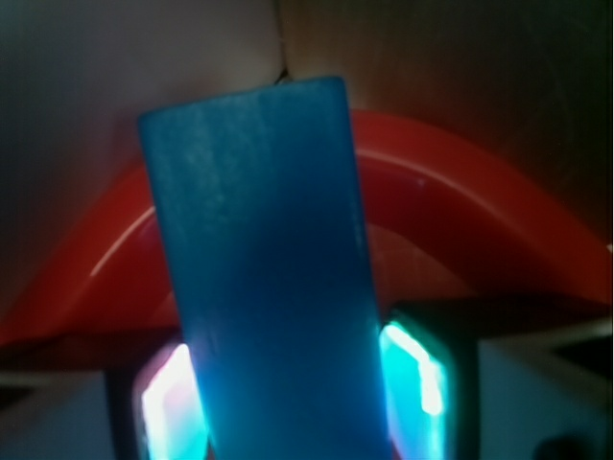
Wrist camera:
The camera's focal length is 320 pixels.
From the viewpoint of this photo, the small smooth bright-blue cuboid block at 264,279 is 5.1 centimeters away.
From the viewpoint of this photo, the point at 303,418 is 5.4 centimeters away.
The range from the camera to the point at 234,201 is 4.9 centimeters.
Seen from the camera, the point at 105,274 lies at a depth of 5.3 centimeters.
The camera's distance to the point at 596,268 comes out to 4.7 centimeters.
The point at 249,213 lies at roughly 4.9 centimeters from the camera.
